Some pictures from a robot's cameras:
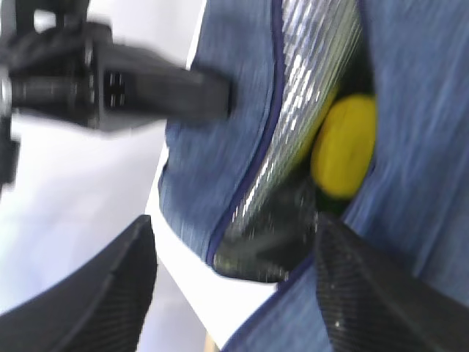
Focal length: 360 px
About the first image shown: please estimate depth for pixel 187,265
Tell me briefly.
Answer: 41.9 cm.
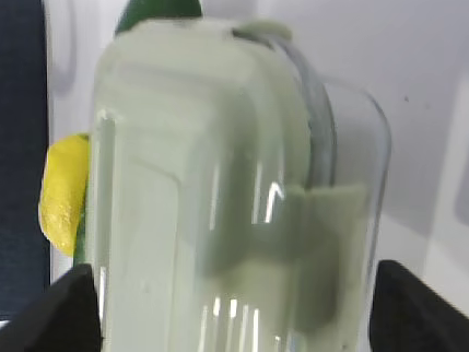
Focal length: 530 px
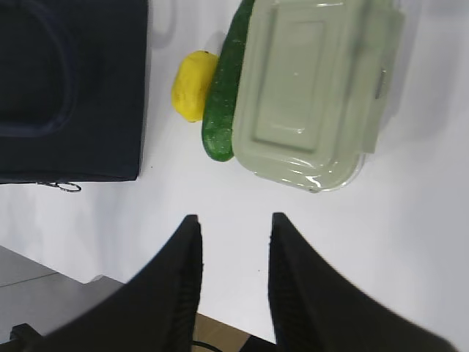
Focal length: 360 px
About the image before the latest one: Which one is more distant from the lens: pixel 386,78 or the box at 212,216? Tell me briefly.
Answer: That would be pixel 386,78.
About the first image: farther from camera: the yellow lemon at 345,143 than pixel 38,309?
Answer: yep
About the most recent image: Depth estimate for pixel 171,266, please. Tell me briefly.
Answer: Pixel 171,266 sits about 8.5 cm away.
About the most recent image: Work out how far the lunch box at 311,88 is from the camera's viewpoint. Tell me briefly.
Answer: 23.0 cm, roughly.
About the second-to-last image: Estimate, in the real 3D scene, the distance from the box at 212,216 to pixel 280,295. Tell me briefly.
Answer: I get 2.2 cm.
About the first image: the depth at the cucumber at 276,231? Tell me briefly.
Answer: Its depth is about 23.9 cm.
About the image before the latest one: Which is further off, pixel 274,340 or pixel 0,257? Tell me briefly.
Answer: Looks like pixel 0,257.
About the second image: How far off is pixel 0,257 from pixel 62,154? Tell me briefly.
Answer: About 14.5 cm, straight-line.
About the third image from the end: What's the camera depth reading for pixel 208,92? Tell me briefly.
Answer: Roughly 17.7 cm.
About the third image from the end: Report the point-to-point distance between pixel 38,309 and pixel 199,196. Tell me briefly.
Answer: It comes to 11.6 cm.
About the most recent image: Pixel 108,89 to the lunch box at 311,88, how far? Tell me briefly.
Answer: Just about 24.7 cm.
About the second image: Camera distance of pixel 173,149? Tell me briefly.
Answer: 12.9 cm.
